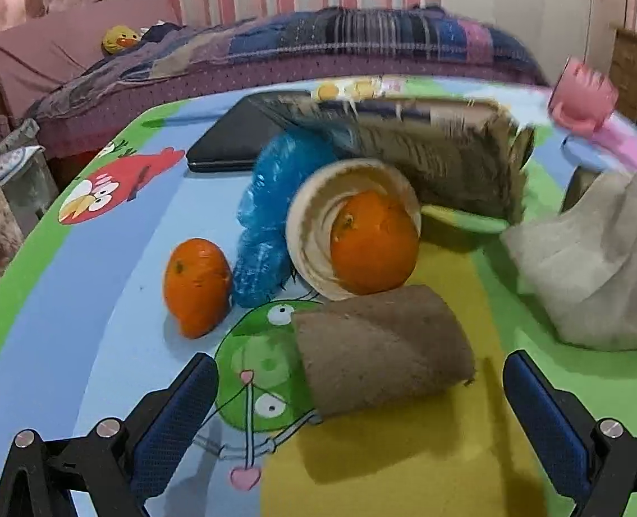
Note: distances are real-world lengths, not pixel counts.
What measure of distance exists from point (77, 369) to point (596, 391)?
0.240m

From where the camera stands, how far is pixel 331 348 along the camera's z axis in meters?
0.108

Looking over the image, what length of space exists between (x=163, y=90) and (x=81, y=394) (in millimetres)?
1197

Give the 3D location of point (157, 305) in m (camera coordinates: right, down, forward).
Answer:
(-0.085, 0.024, 0.166)

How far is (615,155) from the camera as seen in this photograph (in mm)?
247

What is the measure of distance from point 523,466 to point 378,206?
0.113 meters

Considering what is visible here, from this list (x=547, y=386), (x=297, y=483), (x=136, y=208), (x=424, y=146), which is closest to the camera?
(x=547, y=386)

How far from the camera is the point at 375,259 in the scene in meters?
0.130

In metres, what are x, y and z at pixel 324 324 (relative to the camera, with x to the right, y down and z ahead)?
(0.002, 0.022, 0.116)

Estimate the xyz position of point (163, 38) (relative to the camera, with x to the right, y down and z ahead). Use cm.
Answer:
(-116.7, -155.9, 195.1)

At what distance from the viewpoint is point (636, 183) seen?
0.101m

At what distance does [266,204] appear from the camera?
15.9 cm

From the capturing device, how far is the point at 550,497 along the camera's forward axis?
78 millimetres

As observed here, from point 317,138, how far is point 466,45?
102.0 centimetres

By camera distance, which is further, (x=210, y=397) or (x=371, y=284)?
(x=371, y=284)

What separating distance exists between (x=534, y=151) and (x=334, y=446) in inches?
11.15

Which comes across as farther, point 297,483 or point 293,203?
point 293,203

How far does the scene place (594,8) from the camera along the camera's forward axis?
1435 mm

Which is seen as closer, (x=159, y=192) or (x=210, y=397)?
(x=210, y=397)

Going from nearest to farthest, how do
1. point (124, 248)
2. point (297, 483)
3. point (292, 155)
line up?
point (297, 483) < point (292, 155) < point (124, 248)

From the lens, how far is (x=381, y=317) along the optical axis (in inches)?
4.52

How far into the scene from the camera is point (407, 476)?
0.318 ft

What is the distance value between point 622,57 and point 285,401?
248.9cm
